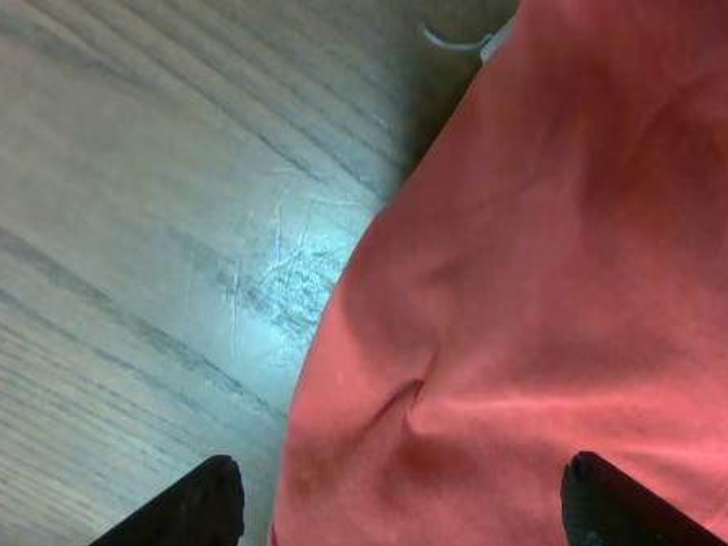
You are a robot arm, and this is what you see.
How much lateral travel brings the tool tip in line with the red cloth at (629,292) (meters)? right: 0.066
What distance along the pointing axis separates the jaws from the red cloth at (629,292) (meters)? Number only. 0.065
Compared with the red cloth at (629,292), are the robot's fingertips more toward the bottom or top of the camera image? bottom
